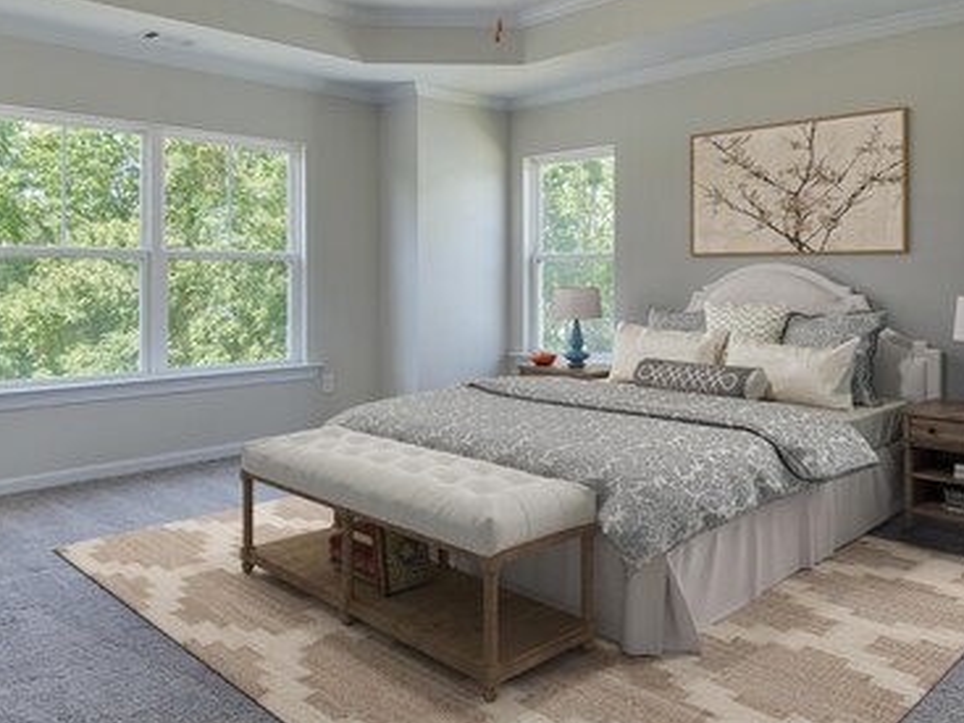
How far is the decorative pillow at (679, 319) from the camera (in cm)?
503.1
